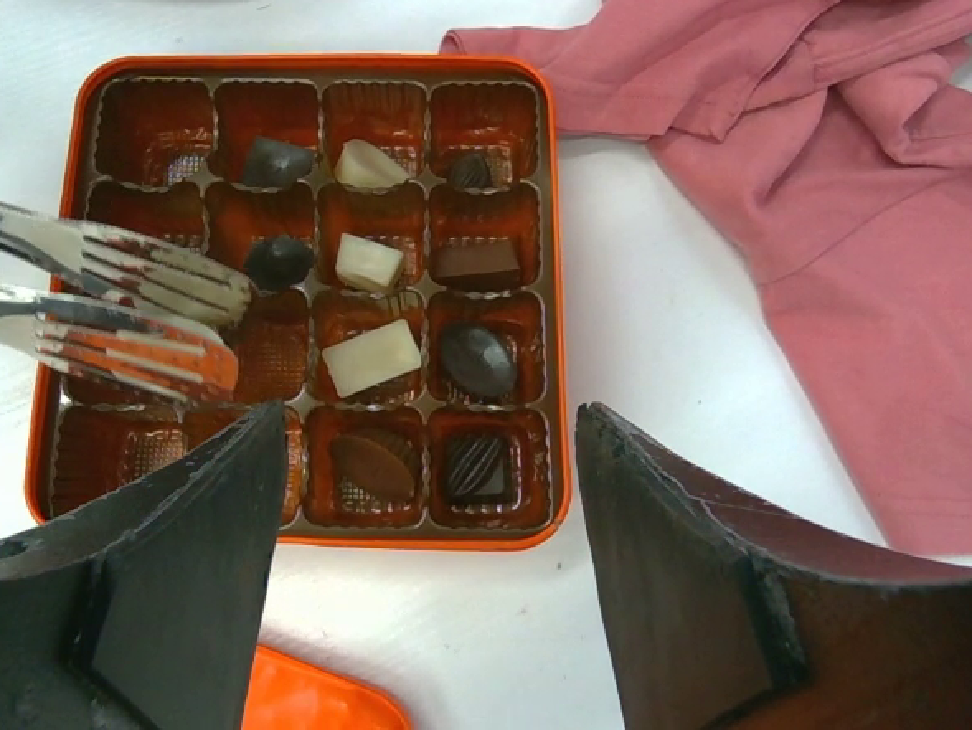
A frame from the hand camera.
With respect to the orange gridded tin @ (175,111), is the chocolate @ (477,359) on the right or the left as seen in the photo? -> Right
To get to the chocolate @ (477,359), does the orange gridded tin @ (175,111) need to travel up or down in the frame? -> Down
